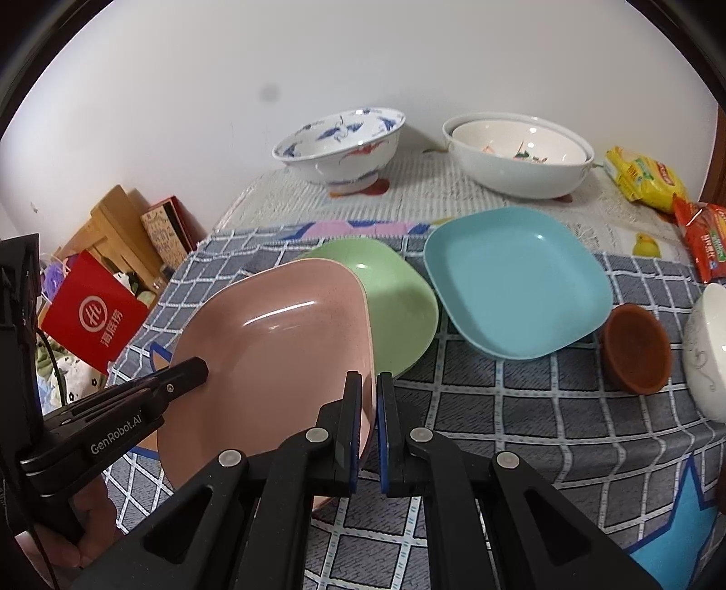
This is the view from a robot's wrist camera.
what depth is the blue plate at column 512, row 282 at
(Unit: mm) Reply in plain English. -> In camera coordinates, the blue plate at column 512, row 282 has a depth of 211 millimetres.
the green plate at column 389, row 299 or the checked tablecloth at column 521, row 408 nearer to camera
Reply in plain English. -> Between the green plate at column 389, row 299 and the checked tablecloth at column 521, row 408, the one more in the foreground is the checked tablecloth.
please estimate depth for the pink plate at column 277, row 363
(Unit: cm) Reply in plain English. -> In camera coordinates, the pink plate at column 277, row 363 has a depth of 17.1 centimetres.
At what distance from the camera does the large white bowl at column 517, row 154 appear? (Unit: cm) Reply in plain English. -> The distance from the camera to the large white bowl at column 517, row 154 is 32.2 centimetres.
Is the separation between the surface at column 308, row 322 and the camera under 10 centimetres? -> no
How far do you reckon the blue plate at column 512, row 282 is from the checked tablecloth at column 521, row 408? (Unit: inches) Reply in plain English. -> Measured point to point, the blue plate at column 512, row 282 and the checked tablecloth at column 521, row 408 are 4.2 inches apart.
